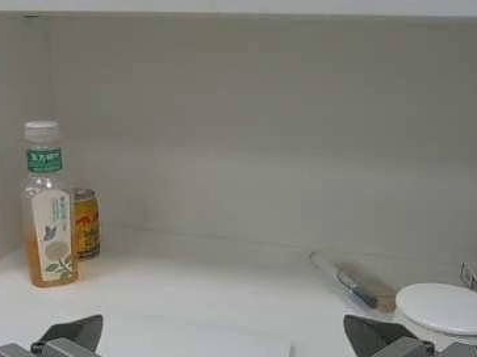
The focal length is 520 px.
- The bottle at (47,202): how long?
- 8.0 inches
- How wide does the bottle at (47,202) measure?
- 2.2 inches
